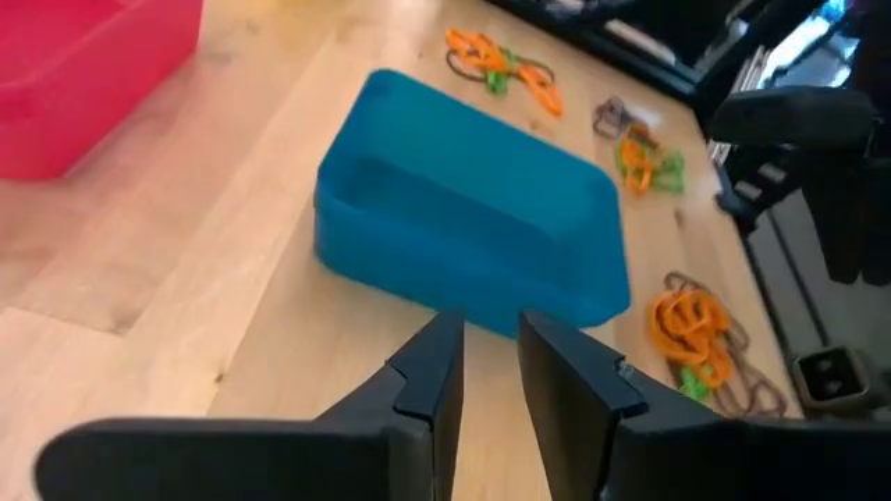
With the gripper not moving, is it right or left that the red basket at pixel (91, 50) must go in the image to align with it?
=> Right.
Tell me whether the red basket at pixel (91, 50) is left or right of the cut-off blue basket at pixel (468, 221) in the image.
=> Left.
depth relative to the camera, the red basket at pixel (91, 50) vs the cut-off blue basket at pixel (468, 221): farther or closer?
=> Closer.
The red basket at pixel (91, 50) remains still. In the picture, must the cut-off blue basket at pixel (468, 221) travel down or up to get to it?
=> Up.
